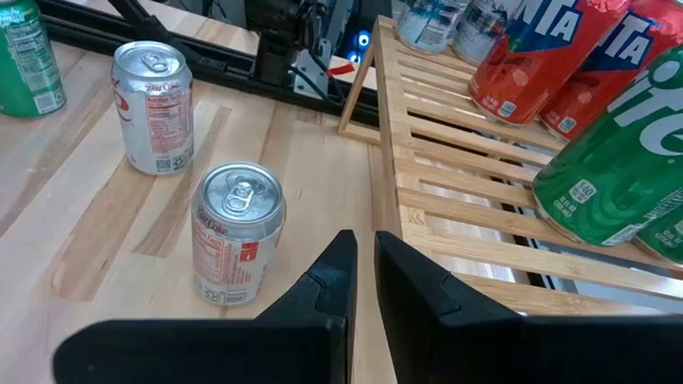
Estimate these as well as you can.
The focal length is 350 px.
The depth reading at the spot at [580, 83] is eleven inches.
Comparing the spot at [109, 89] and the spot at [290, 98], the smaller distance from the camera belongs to the spot at [109, 89].
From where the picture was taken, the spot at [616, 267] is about nine inches away.
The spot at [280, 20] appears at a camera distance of seventeen inches.
